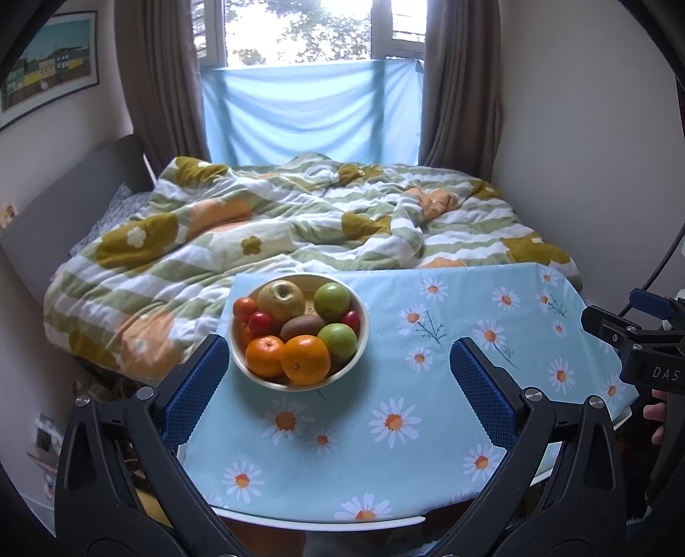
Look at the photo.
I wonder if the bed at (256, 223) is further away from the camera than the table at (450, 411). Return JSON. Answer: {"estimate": true}
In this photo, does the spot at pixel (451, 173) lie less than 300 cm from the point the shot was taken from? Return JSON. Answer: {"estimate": true}
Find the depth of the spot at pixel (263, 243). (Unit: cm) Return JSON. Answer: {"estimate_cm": 80.7}
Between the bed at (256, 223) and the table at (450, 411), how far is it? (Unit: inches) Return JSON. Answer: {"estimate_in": 31.1}
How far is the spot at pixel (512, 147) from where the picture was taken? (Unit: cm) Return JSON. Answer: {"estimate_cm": 108.4}
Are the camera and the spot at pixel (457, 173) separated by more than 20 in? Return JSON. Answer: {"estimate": true}
